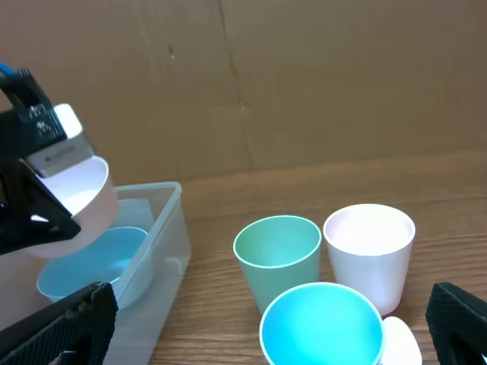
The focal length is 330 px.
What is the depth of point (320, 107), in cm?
57.3
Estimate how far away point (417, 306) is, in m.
0.30
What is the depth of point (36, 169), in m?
0.23
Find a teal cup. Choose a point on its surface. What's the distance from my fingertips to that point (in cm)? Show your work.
Where the fingertips would meet: pixel (266, 301), depth ≈ 9.5 cm
Teal cup: pixel (277, 242), depth ≈ 33.1 cm
Forward = object depth − fingertip depth = 33.1 − 9.5 = 23.6 cm
Right of the fingertips ≈ 1.1 cm
Down from the fingertips ≈ 2.7 cm
Straight-line distance = √(forward² + right² + down²) = √(23.6² + 1.1² + 2.7²) = 23.8 cm
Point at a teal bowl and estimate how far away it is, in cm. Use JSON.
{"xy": [321, 330], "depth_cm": 24.2}
